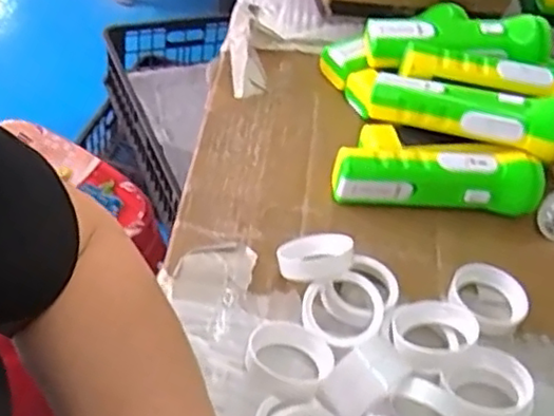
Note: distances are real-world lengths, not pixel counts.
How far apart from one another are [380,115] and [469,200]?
0.100 metres

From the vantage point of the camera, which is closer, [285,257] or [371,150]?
[285,257]

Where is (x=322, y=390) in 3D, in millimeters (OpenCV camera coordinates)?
(27, 107, 393)

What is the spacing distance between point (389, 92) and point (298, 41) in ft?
0.477

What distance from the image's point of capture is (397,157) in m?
0.517

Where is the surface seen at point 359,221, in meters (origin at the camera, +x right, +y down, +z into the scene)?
(0.064, 0.010, 0.526)

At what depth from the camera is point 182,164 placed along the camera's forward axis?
49.40 inches

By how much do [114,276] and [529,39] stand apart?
41.7 cm

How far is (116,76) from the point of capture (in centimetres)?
133.0

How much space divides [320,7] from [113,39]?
724 millimetres

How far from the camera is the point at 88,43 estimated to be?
2.229m

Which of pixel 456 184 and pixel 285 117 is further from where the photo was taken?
pixel 285 117

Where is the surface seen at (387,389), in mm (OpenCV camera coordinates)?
(62, 102, 377)

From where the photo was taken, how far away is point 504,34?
1.883 feet

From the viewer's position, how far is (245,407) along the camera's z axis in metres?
0.400

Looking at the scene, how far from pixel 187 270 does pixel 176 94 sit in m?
1.063

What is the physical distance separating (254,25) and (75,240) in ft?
1.135

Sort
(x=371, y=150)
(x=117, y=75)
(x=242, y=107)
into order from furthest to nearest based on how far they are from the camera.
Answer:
(x=117, y=75)
(x=242, y=107)
(x=371, y=150)

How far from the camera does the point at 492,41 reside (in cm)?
57.4

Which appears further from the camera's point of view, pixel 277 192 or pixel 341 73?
pixel 341 73

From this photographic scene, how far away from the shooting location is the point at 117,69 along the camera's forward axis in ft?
4.321

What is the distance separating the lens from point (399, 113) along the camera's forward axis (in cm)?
54.6

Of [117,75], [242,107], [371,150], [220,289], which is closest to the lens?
[220,289]
